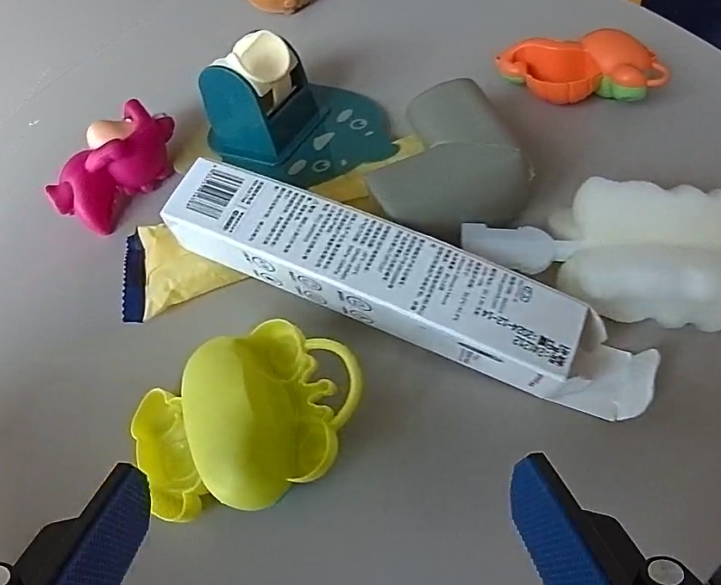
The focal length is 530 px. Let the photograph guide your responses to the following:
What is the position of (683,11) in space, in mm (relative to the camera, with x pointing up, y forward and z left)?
(254, 358, -289)

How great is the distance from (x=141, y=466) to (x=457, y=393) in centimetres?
10.7

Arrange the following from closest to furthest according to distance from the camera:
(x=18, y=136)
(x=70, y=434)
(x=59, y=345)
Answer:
(x=70, y=434) → (x=59, y=345) → (x=18, y=136)

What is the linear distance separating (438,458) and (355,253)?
6.8 centimetres

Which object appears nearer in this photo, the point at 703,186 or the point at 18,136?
the point at 703,186

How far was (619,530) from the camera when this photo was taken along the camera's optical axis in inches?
3.25

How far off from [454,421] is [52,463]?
0.153 metres

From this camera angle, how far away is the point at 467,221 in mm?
176

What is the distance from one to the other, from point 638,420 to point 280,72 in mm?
190

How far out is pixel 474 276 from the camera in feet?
0.504

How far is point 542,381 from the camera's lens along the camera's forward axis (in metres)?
0.146

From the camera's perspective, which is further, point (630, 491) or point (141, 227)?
point (141, 227)

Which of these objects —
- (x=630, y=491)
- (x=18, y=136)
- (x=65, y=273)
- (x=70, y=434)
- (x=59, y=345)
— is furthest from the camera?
(x=18, y=136)

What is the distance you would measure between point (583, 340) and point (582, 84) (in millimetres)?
127

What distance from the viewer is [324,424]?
0.472 feet

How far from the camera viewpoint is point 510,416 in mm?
161

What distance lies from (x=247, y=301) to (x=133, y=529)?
0.111 meters

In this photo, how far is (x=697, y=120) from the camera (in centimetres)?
21.3

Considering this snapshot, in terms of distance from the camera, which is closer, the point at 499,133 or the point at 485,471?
the point at 485,471

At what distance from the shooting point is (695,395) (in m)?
0.152

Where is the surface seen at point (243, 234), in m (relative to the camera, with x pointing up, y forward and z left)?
(0.018, 0.163, 0.036)

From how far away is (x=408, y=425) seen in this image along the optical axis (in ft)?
0.539

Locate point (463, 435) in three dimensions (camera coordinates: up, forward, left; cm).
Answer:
(-4.4, 16.0, -3.3)
